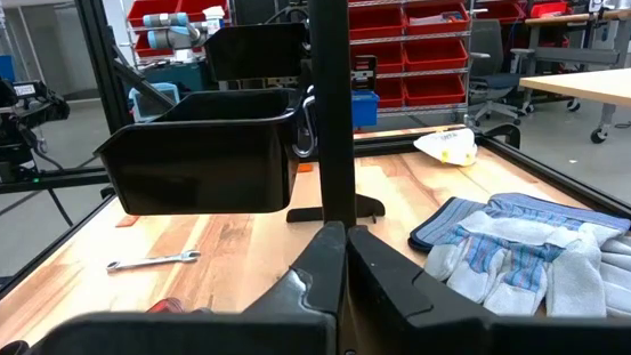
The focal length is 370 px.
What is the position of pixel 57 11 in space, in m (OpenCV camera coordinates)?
(-3.253, -2.085, 4.514)

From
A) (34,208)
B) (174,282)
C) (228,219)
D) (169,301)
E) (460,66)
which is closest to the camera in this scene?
(169,301)

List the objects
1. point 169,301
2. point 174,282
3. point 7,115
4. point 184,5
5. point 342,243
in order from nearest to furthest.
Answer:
point 342,243, point 169,301, point 174,282, point 7,115, point 184,5

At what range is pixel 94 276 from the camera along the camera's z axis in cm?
43.1

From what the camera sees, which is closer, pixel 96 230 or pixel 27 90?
pixel 96 230

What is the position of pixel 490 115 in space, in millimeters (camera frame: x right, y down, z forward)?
(1786, -631, 3761)

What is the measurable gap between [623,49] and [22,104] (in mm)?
3495

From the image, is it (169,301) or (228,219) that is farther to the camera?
(228,219)

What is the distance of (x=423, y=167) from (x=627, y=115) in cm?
352.2

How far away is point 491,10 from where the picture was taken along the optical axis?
394.4 centimetres

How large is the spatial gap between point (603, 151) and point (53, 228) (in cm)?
389.9

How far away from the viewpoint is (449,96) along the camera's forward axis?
11.460 feet

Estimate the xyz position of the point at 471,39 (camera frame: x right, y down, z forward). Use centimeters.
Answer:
(149.1, -131.9, 349.0)

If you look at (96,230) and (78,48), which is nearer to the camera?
(96,230)

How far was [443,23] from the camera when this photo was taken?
3264 millimetres

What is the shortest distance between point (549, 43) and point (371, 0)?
1866 millimetres

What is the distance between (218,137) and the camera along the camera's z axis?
18.3 cm

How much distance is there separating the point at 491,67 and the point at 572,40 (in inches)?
27.66

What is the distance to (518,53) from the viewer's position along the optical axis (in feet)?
12.12

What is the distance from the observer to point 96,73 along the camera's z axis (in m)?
0.67

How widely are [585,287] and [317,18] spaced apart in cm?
32.2

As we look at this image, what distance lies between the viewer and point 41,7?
4.43 meters

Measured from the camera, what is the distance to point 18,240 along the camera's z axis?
226.9 cm
